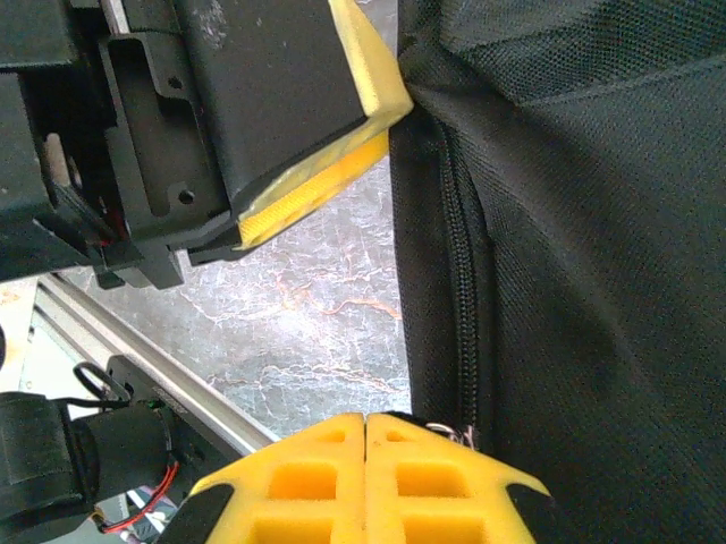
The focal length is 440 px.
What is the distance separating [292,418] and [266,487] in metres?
0.239

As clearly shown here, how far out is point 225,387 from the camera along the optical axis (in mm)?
332

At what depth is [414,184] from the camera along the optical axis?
0.154 metres

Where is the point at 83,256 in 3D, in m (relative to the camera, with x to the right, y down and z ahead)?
(-0.071, -0.003, 0.109)

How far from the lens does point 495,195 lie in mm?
152

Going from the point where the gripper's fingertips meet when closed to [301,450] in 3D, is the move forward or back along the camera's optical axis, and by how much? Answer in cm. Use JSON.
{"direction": "back", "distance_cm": 2.0}

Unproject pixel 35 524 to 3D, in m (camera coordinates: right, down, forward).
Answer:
(-0.193, 0.149, 0.256)

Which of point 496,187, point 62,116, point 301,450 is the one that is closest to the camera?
point 301,450

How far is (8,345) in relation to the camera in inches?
21.40

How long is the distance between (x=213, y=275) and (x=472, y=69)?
0.255 metres

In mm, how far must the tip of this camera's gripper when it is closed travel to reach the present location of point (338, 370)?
180

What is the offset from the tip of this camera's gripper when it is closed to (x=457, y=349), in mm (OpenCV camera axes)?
(29, -9, 51)

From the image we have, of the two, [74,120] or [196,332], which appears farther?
[196,332]

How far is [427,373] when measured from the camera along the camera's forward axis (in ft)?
0.459

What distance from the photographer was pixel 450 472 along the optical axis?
0.232 ft

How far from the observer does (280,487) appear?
7.0cm

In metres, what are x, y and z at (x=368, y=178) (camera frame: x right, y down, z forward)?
(0.000, -0.053, 0.263)

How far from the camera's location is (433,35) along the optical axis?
0.156 m

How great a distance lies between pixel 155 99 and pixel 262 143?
0.028 metres

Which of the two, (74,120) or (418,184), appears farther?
(418,184)

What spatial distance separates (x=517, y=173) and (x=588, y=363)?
6.8 centimetres

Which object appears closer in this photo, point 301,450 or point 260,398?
point 301,450

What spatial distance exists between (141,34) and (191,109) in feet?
0.062

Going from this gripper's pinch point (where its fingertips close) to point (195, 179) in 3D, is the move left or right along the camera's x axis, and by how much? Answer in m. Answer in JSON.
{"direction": "left", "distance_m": 0.044}

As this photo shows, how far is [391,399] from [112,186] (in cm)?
18.3

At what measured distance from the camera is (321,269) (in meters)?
0.281

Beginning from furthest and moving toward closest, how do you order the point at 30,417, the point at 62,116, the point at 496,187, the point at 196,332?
the point at 196,332, the point at 30,417, the point at 496,187, the point at 62,116
